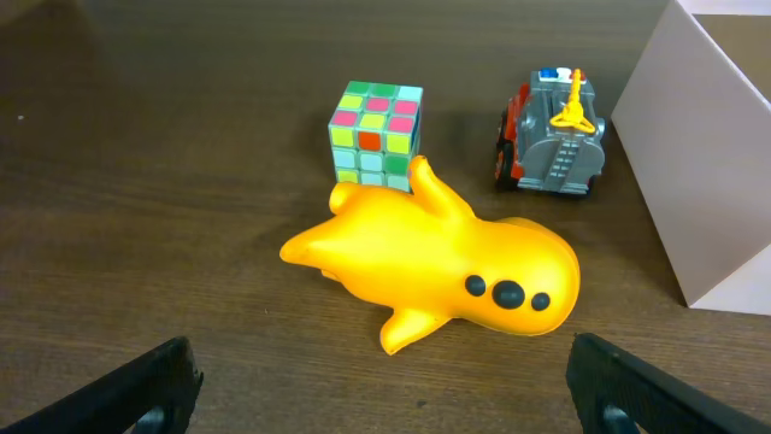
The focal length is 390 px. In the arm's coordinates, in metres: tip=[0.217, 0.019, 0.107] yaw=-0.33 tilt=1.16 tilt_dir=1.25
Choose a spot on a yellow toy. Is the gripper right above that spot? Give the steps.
Yellow toy: pixel (440, 264)
Spot straight below the gripper: below the image
Gap right in the image ≈ 0.025 m
Gap up in the image ≈ 0.069 m
Image right, in the arm's axes = (cos(yaw), sin(yaw)) = (cos(-0.33), sin(-0.33)) = (0.946, -0.324)
Image up, in the arm's axes = (-sin(yaw), cos(yaw)) = (0.324, 0.946)
Move = gap right × image right + gap up × image up = 0.025 × (0.946, -0.324) + 0.069 × (0.324, 0.946) = (0.046, 0.057) m
Target = tip + move = (0.217, 0.019) + (0.046, 0.057) = (0.263, 0.076) m
Length of the move = √(0.046² + 0.057²) = 0.073 m
Lined up (within 0.02 m)? 0.073 ≥ 0.02, so no
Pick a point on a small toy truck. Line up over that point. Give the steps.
Small toy truck: pixel (549, 133)
Spot straight below the gripper: below the image
Gap right in the image ≈ 0.094 m
Gap up in the image ≈ 0.151 m
Image right, in the arm's axes = (cos(yaw), sin(yaw)) = (cos(-0.33), sin(-0.33)) = (0.946, -0.324)
Image up, in the arm's axes = (-sin(yaw), cos(yaw)) = (0.324, 0.946)
Move = gap right × image right + gap up × image up = 0.094 × (0.946, -0.324) + 0.151 × (0.324, 0.946) = (0.138, 0.112) m
Target = tip + move = (0.217, 0.019) + (0.138, 0.112) = (0.355, 0.131) m
Length of the move = √(0.138² + 0.112²) = 0.178 m
Already lined up (within 0.02 m)? 0.178 ≥ 0.02, so no
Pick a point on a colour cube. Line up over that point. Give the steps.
Colour cube: pixel (376, 118)
Spot straight below the gripper: below the image
Gap right in the image ≈ -0.008 m
Gap up in the image ≈ 0.182 m
Image right, in the arm's axes = (cos(yaw), sin(yaw)) = (cos(-0.33), sin(-0.33)) = (0.946, -0.324)
Image up, in the arm's axes = (-sin(yaw), cos(yaw)) = (0.324, 0.946)
Move = gap right × image right + gap up × image up = -0.008 × (0.946, -0.324) + 0.182 × (0.324, 0.946) = (0.051, 0.175) m
Target = tip + move = (0.217, 0.019) + (0.051, 0.175) = (0.268, 0.194) m
Length of the move = √(0.051² + 0.175²) = 0.182 m
Already lined up (within 0.02 m)? 0.182 ≥ 0.02, so no
